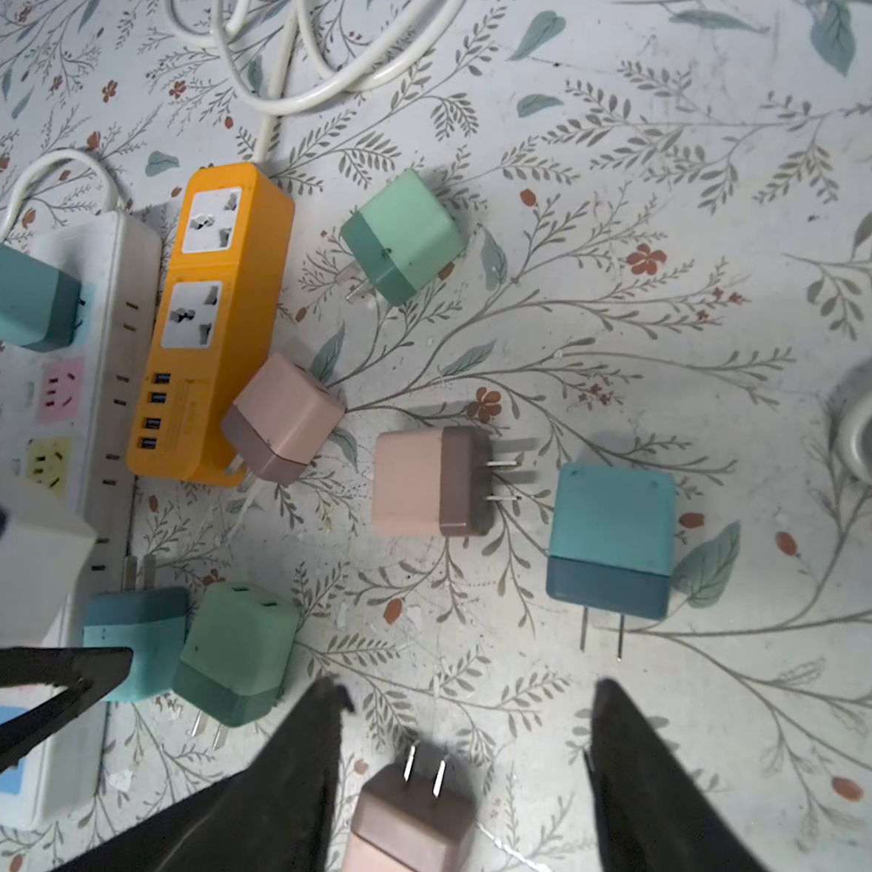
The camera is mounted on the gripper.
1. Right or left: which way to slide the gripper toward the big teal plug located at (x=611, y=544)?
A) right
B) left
A)
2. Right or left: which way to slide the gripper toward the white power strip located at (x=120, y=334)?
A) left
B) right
A)
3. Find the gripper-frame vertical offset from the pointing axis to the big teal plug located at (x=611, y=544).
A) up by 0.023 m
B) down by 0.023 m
B)
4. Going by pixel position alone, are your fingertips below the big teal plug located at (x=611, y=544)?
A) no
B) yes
B)
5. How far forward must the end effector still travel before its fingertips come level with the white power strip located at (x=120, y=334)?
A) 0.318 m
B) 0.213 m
B)
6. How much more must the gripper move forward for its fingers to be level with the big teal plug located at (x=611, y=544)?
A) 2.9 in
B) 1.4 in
A)
